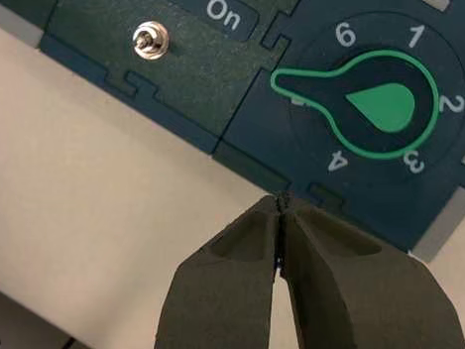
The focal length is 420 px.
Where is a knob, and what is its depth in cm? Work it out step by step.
Position in the image: (379, 105)
Endpoints: (349, 61), (367, 158)
Apparent span = sqrt((367 - 349)^2 + (158 - 61)^2) = 99 px
Real span ≈ 3.9 cm
Depth = focal length * real span / apparent span = 420 * 3.9 / 99 = 16.5 cm
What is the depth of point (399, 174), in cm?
18.4
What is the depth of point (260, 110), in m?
0.190
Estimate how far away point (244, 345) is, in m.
0.069
